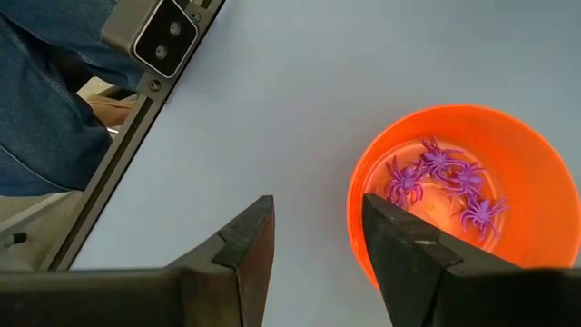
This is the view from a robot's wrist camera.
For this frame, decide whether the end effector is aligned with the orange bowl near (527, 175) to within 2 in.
No.
